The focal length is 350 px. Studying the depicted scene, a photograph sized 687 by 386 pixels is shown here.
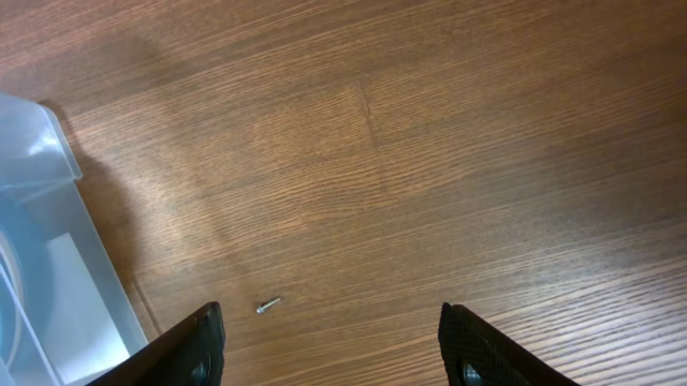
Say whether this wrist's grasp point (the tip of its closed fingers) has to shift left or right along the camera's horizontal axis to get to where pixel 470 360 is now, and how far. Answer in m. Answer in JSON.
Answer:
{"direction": "right", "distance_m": 0.029}

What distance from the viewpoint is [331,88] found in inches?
11.14

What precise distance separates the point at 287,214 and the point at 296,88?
0.343 feet

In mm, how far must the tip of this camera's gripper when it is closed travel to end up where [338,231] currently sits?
197

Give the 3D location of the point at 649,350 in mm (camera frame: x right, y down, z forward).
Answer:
(259, 132, 289)

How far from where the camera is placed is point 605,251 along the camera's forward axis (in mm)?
284

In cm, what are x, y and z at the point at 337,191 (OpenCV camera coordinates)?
(-0.2, 0.0, 28.9)

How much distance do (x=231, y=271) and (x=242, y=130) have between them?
0.396 ft

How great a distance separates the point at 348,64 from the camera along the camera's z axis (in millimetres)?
281

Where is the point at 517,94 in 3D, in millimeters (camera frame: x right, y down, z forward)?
(142, -78, 277)

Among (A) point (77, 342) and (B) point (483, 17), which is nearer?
(B) point (483, 17)

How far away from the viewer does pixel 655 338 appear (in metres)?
0.29

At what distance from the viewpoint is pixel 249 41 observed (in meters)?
0.28

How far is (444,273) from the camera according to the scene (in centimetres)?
29.1

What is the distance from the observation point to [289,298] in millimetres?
298

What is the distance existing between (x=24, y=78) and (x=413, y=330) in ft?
1.29

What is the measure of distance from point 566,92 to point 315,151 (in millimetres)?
207

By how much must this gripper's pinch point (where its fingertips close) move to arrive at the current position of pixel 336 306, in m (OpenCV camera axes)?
(-0.003, 0.063, 0.202)

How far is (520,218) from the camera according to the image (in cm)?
28.5

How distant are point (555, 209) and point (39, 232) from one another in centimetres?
43.1

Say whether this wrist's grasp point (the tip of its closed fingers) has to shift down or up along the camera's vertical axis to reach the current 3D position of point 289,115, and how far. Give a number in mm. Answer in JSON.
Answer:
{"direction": "up", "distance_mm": 98}

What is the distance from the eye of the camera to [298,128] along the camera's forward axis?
0.29m

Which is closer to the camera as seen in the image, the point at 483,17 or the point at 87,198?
the point at 483,17

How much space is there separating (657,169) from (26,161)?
0.51 meters

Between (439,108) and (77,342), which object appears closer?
(439,108)
